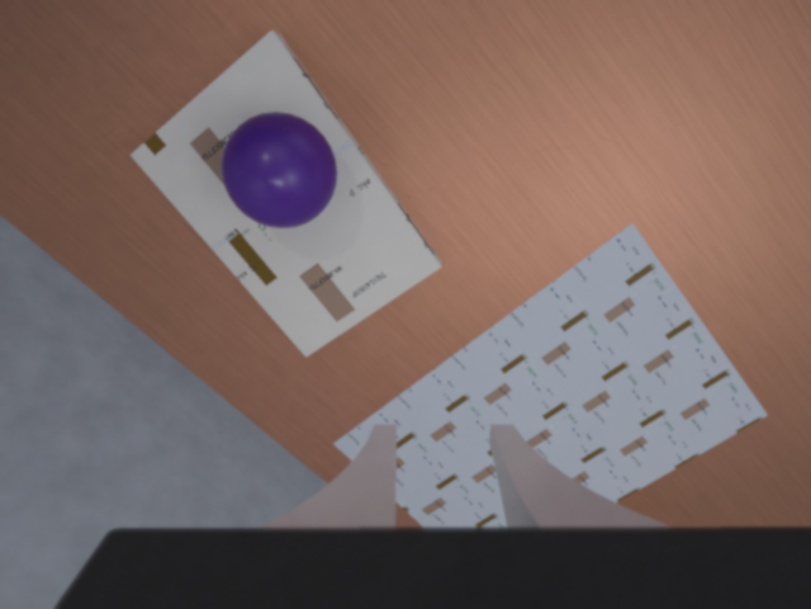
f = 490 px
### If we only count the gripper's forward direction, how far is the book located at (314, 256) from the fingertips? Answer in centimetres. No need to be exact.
Approximately 23 cm.

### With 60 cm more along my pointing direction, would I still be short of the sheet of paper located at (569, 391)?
No.

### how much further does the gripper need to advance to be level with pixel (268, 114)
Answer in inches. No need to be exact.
Approximately 8 in.

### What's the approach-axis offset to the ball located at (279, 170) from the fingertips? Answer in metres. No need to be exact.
Approximately 0.17 m.

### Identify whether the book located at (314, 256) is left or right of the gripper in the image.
Left.

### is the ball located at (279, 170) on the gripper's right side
No.

